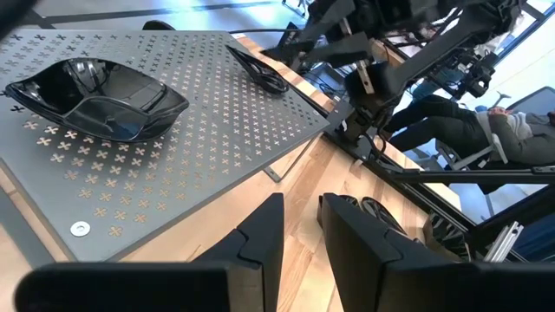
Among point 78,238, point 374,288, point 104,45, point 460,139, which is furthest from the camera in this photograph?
point 460,139

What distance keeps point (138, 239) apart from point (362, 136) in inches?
21.53

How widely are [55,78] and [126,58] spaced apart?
106 millimetres

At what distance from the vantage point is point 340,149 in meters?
0.631

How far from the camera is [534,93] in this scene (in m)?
3.372

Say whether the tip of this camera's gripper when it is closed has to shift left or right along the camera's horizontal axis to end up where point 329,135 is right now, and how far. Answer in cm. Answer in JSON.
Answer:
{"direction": "right", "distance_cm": 10.1}

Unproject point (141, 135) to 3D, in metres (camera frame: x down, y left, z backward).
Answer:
(-0.017, 0.098, -0.200)

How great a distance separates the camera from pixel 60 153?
181mm

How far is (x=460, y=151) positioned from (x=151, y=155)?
8.521 ft

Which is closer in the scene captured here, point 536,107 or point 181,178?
point 181,178

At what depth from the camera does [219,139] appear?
265mm

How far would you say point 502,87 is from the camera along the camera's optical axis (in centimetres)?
356.8

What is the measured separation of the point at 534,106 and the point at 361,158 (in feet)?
13.352

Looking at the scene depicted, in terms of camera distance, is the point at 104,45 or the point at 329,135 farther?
the point at 329,135

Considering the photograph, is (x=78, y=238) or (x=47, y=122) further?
(x=47, y=122)

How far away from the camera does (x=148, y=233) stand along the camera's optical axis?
176 mm

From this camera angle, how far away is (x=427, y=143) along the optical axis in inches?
97.41

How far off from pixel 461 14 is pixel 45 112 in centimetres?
62.8

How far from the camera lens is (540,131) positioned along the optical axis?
1.931 metres

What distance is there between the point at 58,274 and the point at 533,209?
718mm

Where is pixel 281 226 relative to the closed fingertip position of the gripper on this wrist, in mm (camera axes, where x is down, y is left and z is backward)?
(1, 10, 27)

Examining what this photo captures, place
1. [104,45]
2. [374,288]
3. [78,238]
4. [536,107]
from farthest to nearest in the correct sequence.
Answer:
1. [536,107]
2. [104,45]
3. [78,238]
4. [374,288]

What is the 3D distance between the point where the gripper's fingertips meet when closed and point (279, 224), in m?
0.030

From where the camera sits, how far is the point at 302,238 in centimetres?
41.0

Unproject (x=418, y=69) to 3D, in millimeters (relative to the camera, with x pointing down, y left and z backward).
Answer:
(-171, -266, -534)

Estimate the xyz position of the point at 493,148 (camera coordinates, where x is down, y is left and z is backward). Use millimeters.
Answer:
(-77, -1601, -2075)

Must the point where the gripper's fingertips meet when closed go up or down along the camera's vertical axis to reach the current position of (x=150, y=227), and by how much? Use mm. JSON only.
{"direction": "down", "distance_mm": 25}
